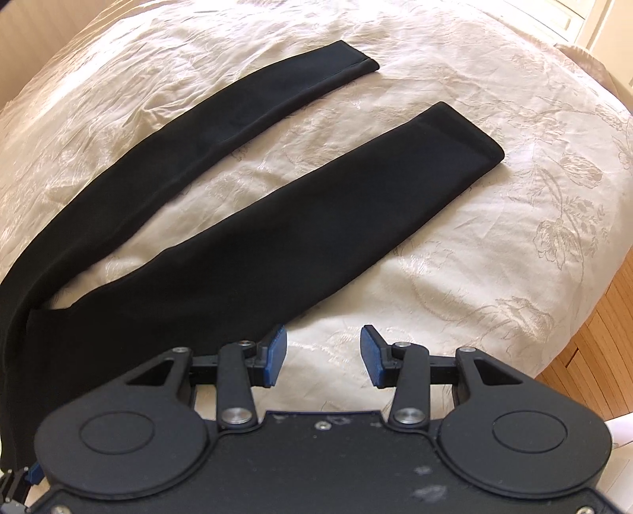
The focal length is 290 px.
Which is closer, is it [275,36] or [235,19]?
[275,36]

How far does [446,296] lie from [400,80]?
0.273 metres

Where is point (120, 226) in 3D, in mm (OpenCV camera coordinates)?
(-231, -38, 274)

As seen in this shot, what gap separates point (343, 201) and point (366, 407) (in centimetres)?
16.8

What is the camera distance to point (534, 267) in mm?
199

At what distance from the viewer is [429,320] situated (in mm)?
203

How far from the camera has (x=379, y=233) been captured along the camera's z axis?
0.779 ft

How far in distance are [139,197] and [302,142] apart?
0.197 metres

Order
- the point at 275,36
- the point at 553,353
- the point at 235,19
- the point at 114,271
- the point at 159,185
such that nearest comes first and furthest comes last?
the point at 553,353
the point at 114,271
the point at 159,185
the point at 275,36
the point at 235,19

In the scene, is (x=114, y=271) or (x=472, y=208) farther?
(x=114, y=271)

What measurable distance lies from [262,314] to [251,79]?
304mm

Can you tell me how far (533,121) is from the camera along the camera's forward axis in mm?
261

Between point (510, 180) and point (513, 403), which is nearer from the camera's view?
point (513, 403)

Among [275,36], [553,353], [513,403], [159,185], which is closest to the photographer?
[513,403]

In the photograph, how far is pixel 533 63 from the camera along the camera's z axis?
0.290 m

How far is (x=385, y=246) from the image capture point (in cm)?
23.3

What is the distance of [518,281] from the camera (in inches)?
7.88

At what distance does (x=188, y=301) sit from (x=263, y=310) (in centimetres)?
7.2

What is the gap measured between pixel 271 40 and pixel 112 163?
1.002ft

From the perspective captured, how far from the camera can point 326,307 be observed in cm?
22.7

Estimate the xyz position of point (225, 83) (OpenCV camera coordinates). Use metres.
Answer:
(-0.140, -0.248, 0.345)

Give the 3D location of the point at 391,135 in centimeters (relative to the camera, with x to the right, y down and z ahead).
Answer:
(6.6, -12.4, 27.2)

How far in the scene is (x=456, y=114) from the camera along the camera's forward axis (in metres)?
0.261
